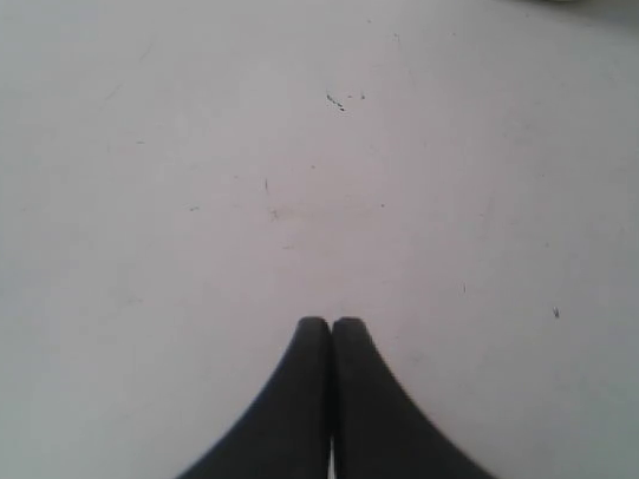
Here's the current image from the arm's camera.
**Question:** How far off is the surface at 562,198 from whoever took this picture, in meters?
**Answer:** 0.294 meters

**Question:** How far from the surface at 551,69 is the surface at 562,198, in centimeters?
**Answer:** 10.5 centimeters

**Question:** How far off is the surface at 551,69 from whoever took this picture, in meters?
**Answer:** 0.354 meters

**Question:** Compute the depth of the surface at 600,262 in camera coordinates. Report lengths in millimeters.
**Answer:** 275 millimeters

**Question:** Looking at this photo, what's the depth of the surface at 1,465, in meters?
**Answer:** 0.192 meters

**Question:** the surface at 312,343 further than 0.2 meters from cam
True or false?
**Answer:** false

